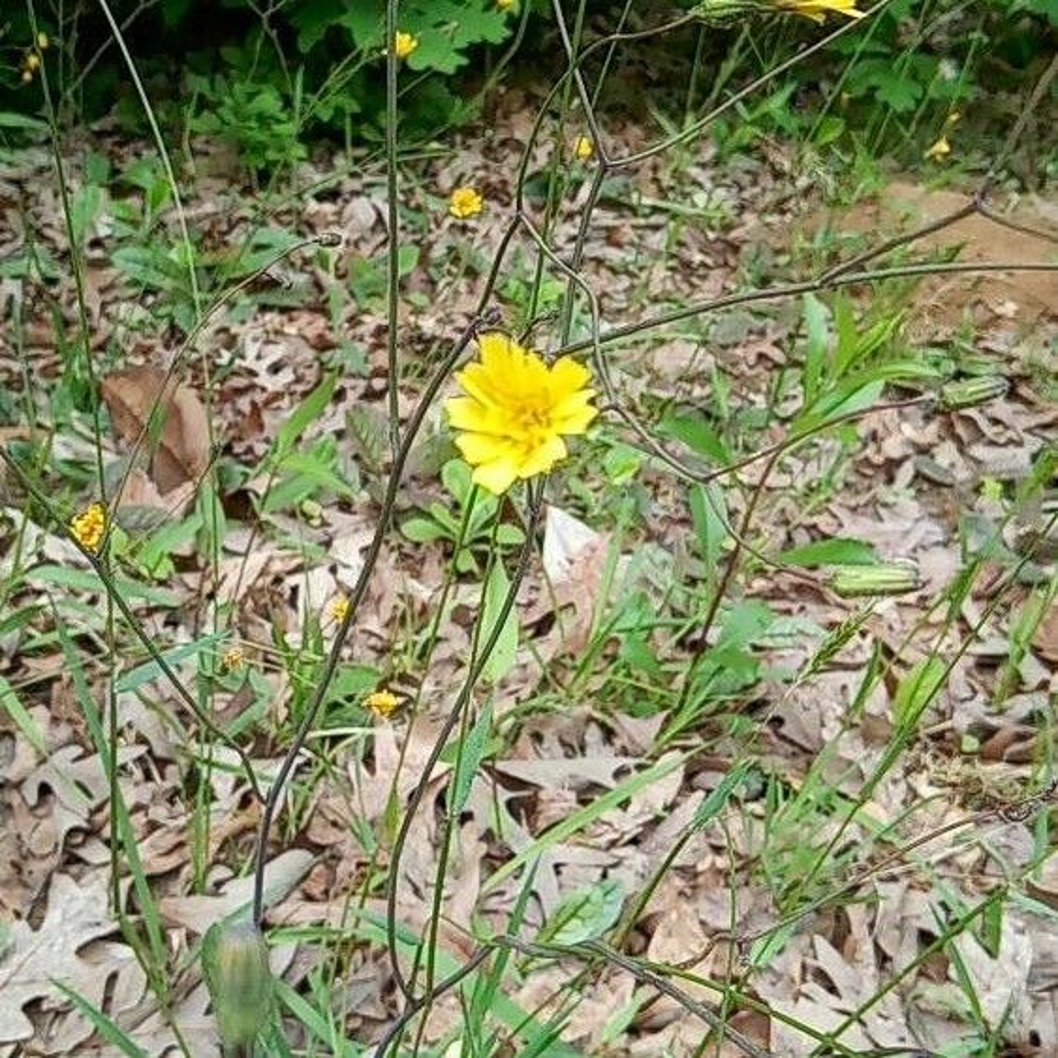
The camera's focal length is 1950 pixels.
### Next, the distance between the spot at pixel (527, 389) and the yellow flower at pixel (517, 412). Use inches. Number only.
0.2

### Would you say the spot at pixel (527, 389) sits under 35in away from the camera?
Yes

### From this vantage point, how far off is the spot at pixel (527, 425) in inches? Number only.
14.9

### How far does the camera sit from the yellow flower at pixel (517, 412) in inches? Number only.
15.0

### How far is the spot at pixel (831, 2) away from the spot at pixel (527, 425) in inches? Number only.
4.3

### How far from the camera would you say the spot at pixel (831, 2) is in inches? Number only.
15.6

